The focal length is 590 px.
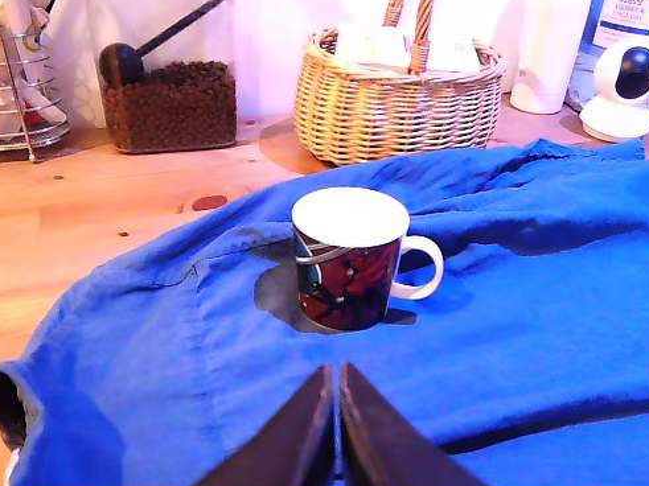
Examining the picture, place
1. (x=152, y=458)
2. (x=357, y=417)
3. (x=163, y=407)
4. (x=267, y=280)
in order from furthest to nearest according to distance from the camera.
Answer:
(x=267, y=280)
(x=163, y=407)
(x=152, y=458)
(x=357, y=417)

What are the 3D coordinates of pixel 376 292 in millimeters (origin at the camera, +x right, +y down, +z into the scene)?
(36, 35, 417)

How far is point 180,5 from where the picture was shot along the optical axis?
0.671 m

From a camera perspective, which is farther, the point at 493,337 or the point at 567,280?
the point at 567,280

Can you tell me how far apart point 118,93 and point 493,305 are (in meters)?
0.442

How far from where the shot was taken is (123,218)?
0.553m

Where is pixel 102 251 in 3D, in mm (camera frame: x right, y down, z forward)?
(-189, 7, 505)

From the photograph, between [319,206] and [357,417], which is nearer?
[357,417]

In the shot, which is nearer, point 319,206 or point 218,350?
point 218,350

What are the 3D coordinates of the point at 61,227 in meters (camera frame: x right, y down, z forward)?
(-0.238, -0.014, 0.536)

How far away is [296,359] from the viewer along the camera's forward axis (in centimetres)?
39.2

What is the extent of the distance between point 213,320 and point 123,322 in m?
0.063

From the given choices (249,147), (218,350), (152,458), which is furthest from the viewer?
(249,147)

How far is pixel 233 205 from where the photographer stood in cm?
50.2

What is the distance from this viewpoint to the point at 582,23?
30.11 inches

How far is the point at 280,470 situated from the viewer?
0.083m

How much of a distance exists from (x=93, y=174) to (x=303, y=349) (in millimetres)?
353

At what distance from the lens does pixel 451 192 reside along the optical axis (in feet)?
1.926

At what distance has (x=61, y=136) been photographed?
2.241 ft

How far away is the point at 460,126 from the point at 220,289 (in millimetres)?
309

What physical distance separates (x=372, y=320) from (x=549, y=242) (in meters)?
0.184

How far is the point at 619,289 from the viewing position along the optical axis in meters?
0.484

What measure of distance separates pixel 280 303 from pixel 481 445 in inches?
6.78
